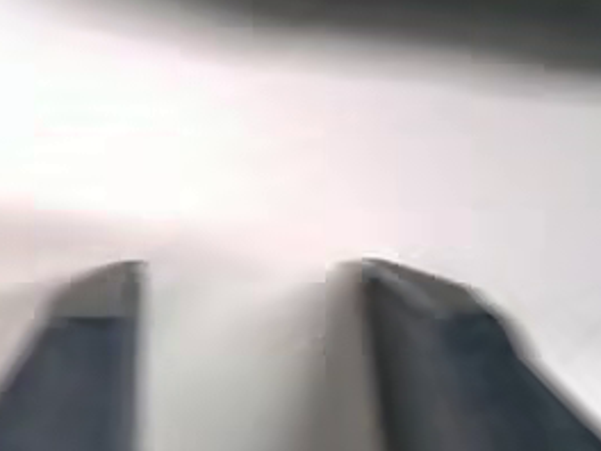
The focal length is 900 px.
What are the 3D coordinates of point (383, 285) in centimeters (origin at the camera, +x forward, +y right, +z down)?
(9.0, 0.8, 0.6)

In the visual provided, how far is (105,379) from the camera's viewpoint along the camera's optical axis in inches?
2.72

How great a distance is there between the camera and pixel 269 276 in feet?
0.342

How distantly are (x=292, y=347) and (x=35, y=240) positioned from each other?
0.105ft

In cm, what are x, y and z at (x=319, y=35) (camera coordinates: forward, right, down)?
(11.2, 0.2, -2.3)

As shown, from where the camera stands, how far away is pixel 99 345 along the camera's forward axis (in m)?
0.072

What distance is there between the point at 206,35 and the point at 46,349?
0.052m

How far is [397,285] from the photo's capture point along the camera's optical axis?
9.0 centimetres

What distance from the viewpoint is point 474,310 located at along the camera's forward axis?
8.2cm

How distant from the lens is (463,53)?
11.6 centimetres

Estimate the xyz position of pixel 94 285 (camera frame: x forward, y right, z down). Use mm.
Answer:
(81, -19, 6)

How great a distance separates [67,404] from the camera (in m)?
0.067

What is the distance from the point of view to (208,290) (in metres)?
0.103

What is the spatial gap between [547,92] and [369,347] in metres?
0.040

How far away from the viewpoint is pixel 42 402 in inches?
2.64
